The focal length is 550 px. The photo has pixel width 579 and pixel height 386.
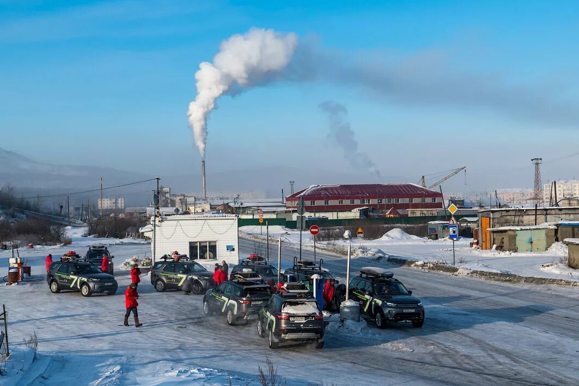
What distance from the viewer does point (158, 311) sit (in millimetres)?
21476

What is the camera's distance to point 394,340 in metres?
16.6

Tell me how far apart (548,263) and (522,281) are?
7239 mm

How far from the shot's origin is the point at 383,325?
717 inches

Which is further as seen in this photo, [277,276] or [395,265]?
[395,265]

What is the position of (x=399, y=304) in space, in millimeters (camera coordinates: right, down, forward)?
(3653, 3701, 18039)

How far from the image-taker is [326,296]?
22.2 metres

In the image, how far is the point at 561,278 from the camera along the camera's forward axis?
28.8 m

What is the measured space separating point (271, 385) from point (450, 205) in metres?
26.3

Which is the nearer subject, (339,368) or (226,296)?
(339,368)

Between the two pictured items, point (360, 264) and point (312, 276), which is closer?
point (312, 276)

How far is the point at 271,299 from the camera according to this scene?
16.4 meters

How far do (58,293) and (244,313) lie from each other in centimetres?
1292

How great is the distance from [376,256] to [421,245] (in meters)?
13.0

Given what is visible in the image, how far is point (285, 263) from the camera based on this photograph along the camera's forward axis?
140ft

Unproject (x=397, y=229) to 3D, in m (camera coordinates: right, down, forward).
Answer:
(14.54, 4.87, 73.51)

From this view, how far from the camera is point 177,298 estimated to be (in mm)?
24994

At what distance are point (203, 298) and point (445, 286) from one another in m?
14.3

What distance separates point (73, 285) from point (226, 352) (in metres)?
14.0

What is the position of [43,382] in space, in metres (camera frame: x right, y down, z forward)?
(-4.77, 3.66, 10.65)

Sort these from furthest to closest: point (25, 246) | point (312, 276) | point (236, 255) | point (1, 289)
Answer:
point (25, 246) > point (236, 255) > point (1, 289) > point (312, 276)

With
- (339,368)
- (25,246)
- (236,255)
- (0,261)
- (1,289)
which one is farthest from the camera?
(25,246)

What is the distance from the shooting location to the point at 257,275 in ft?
73.8
